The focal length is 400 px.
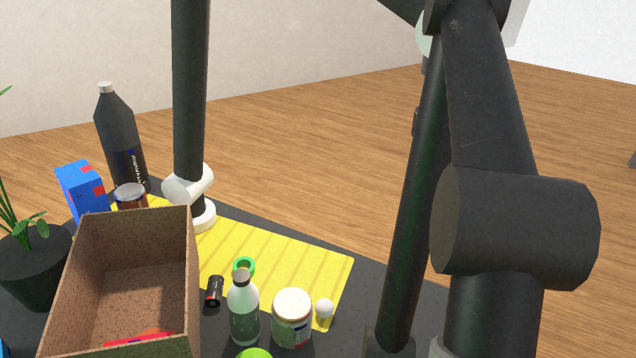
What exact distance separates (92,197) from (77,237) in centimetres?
15.5

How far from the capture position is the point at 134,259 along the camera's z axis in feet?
2.840

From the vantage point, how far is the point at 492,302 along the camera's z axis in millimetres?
200

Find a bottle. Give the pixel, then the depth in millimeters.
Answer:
(120, 138), 948 millimeters

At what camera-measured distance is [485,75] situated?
0.890 ft

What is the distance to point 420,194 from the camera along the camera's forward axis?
0.439m

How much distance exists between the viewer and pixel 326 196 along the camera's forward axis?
238.7 centimetres

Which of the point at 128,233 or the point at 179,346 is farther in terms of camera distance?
the point at 128,233

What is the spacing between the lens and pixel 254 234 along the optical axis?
99.0 cm

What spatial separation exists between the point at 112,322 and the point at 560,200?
0.822 m

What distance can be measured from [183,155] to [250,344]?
40.9cm

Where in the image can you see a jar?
(291, 317)

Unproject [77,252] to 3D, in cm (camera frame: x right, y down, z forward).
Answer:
(-43.5, 13.3, 71.9)

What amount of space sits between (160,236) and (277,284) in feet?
0.888

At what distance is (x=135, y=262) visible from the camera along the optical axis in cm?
87.1

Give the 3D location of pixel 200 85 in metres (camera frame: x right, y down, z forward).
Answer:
(-0.223, -0.177, 0.754)

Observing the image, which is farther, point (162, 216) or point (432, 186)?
point (162, 216)

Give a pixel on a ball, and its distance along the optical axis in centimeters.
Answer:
(324, 307), 79.2 centimeters

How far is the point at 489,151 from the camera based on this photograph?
0.228m

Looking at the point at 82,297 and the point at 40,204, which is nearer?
the point at 82,297
